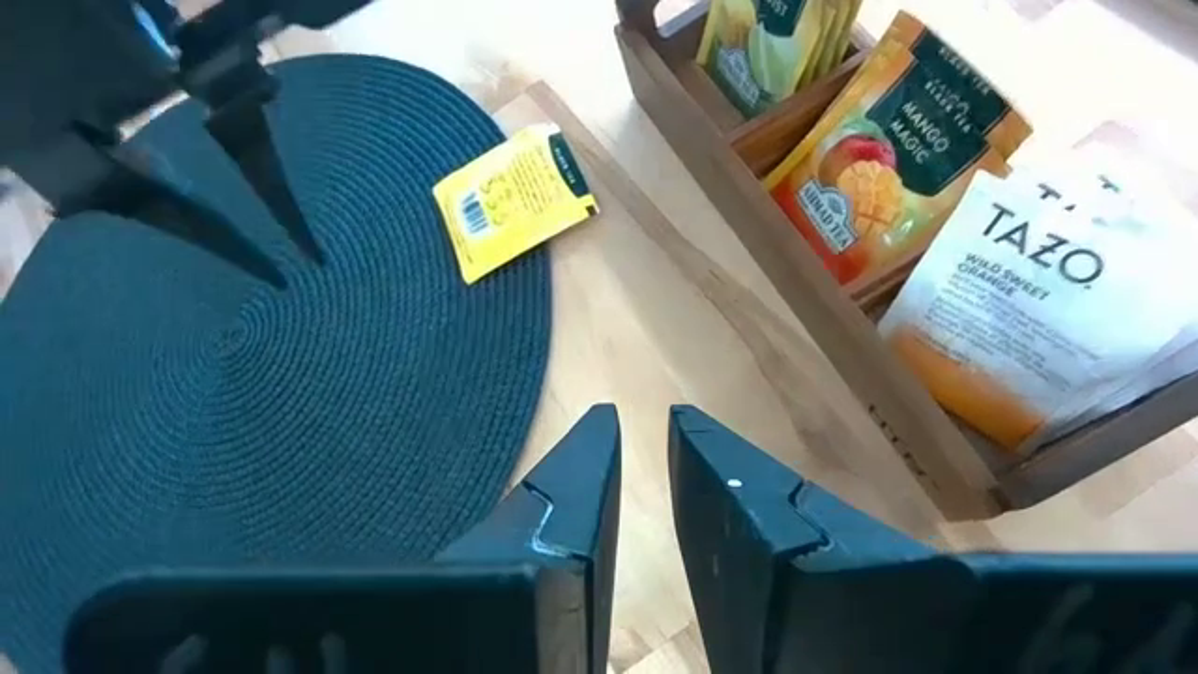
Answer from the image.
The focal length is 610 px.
the yellow tea sachet at 513,197 grip opening (cm) = 7.4
measured depth of the yellow tea sachet at 513,197 (cm) = 30.6
